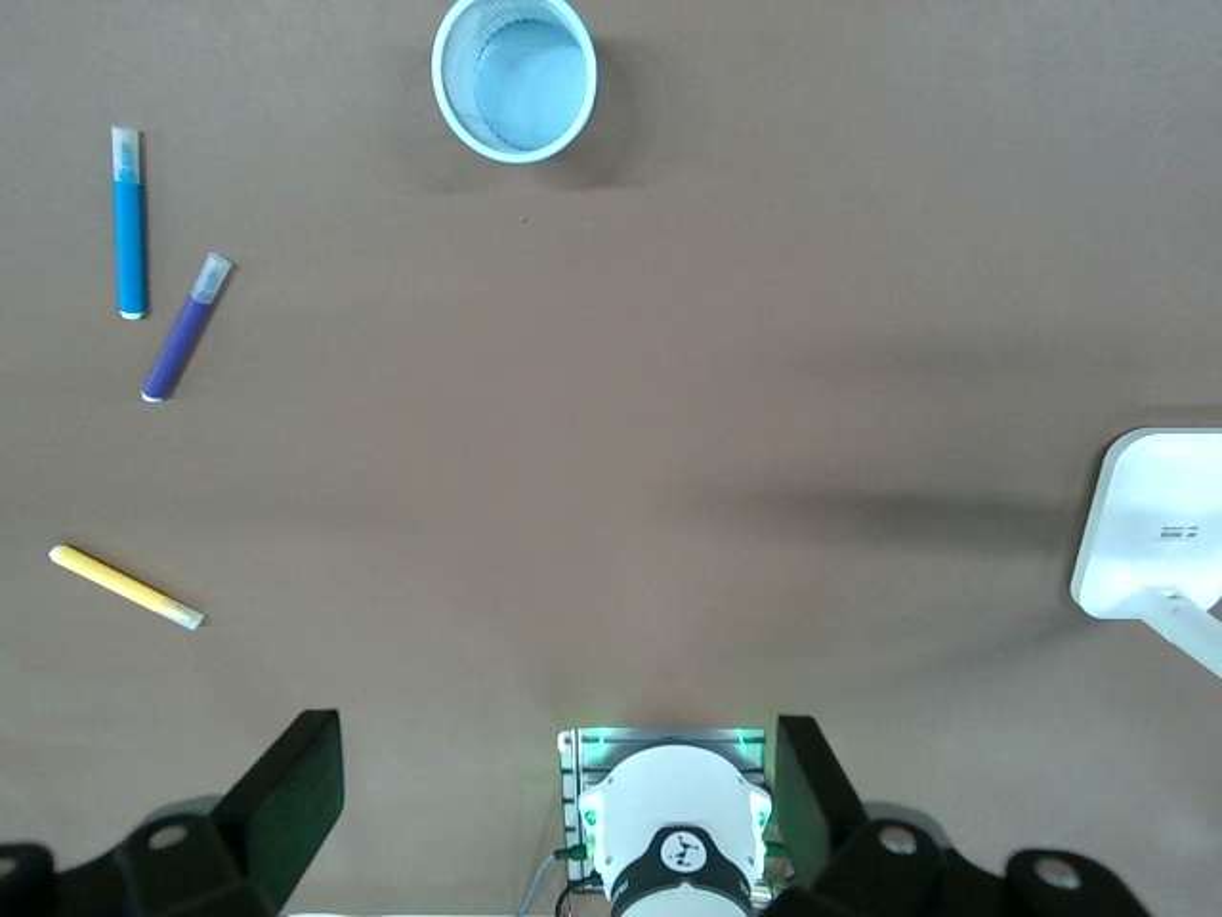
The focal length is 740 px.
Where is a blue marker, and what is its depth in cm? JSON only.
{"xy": [125, 142], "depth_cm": 50.5}
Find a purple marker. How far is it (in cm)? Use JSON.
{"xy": [193, 316], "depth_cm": 54.8}
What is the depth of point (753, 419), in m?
0.580
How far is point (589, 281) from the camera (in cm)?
54.1
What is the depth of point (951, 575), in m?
0.629
